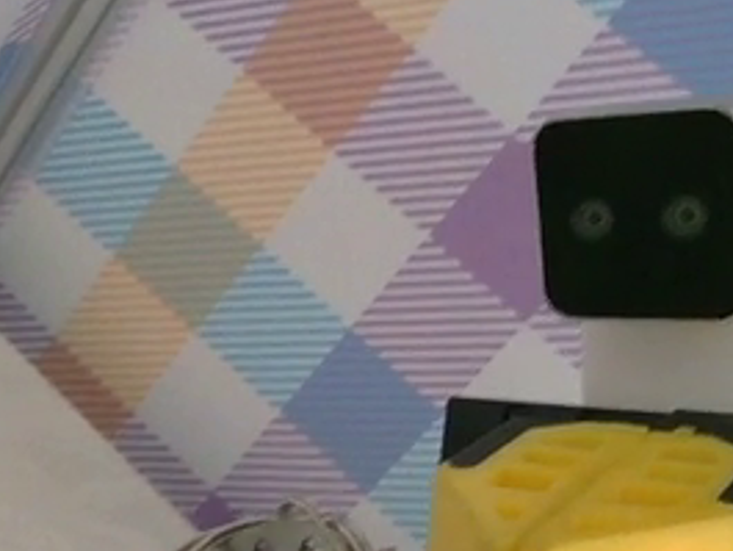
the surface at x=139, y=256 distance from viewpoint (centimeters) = 82
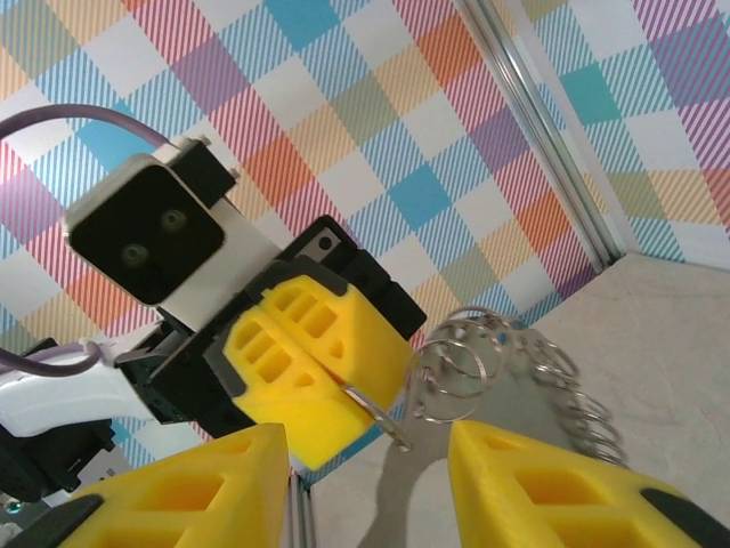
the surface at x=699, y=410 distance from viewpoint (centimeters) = 48
